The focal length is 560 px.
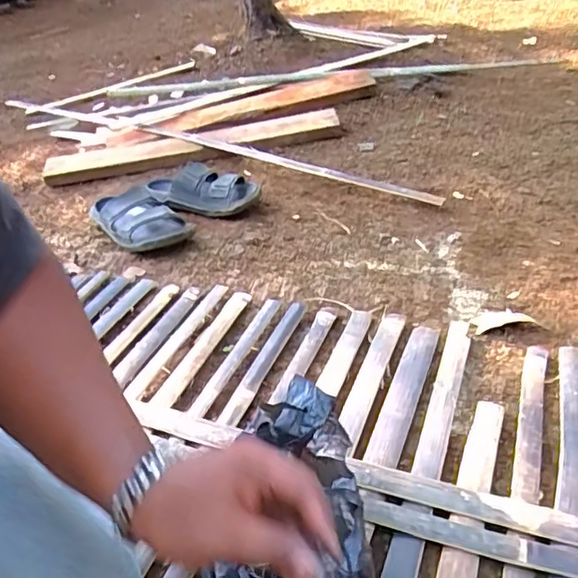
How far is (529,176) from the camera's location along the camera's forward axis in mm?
1120

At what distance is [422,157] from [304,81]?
51.2 cm

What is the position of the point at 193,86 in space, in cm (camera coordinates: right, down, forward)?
(-29.4, -62.4, 172.6)

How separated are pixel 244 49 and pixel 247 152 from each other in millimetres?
753

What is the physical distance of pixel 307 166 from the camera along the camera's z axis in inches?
49.53

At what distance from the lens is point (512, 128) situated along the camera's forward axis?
1326 millimetres

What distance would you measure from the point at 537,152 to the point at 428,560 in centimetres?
95.4

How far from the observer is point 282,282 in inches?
36.37

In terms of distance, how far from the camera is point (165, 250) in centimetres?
104.0

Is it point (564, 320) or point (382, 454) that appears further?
point (564, 320)

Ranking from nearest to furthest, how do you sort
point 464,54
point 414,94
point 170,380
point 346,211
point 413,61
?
point 170,380, point 346,211, point 414,94, point 413,61, point 464,54

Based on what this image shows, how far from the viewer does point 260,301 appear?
87.5cm

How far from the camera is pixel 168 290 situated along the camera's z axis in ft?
3.06

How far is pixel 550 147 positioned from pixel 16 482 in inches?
47.19

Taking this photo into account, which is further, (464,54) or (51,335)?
(464,54)

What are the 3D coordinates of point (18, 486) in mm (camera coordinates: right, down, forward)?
(-191, 140, 397)

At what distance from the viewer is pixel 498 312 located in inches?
31.14

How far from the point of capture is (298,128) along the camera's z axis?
4.617ft

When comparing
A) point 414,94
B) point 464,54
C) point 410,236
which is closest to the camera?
point 410,236

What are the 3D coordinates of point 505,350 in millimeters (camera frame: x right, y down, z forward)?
(280, 80, 726)

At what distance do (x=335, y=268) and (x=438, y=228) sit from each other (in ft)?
0.73

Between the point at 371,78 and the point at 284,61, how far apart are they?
369mm

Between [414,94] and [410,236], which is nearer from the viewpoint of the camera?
[410,236]
